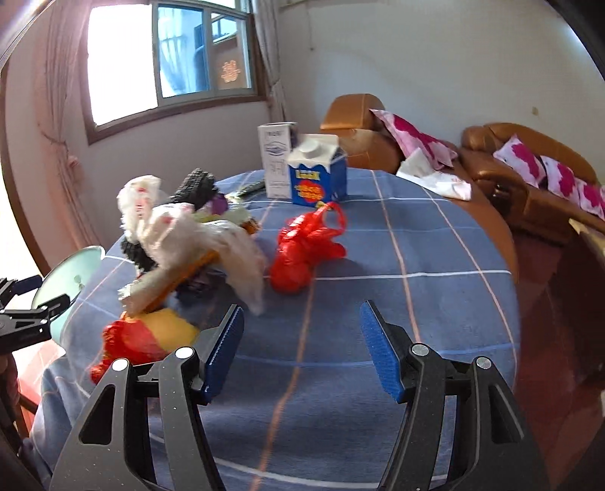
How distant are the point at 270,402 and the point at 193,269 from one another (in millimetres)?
129

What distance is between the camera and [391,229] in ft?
0.948

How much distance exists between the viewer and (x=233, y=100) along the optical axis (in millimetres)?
1743

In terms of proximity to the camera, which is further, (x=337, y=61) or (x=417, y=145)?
(x=337, y=61)

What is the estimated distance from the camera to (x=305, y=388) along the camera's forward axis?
0.441ft

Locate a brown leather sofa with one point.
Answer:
(492, 170)

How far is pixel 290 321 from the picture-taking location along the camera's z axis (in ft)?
0.623

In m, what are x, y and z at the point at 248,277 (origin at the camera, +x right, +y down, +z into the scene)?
(-0.043, 0.025, 0.192)

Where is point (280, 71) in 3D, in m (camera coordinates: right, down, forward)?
(-0.216, -2.025, 2.106)

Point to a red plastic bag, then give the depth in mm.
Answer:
(306,246), 220 mm

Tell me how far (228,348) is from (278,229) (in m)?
0.240

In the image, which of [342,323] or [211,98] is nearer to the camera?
[342,323]

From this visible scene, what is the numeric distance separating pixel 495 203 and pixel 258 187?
1.691 metres

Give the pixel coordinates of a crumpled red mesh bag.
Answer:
[125,344]

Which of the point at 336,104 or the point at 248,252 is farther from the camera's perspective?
the point at 336,104

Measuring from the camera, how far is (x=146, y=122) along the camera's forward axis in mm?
1084

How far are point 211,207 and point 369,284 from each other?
0.187 meters

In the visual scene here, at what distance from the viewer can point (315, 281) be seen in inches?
9.00

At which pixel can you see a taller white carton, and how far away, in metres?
[274, 162], 0.373 metres

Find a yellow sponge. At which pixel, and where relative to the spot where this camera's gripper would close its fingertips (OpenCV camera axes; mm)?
[174, 329], offset (-93, 23, 17)

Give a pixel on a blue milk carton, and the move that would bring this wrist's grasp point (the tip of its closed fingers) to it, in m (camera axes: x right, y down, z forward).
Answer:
[318, 181], offset (0.027, -0.135, 0.211)

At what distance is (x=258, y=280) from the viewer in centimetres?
19.7

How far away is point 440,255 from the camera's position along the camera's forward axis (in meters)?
0.230
